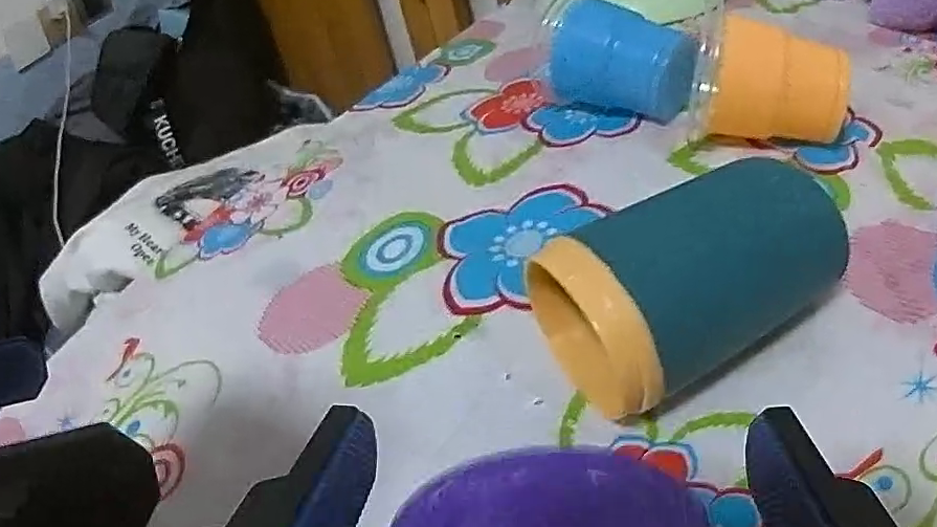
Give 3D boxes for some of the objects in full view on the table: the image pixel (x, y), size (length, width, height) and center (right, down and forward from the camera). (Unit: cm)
- teal cylindrical container: [647, 299], [10.2, 6.8, 5.7], [8.0, 0.6, 21.8] cm

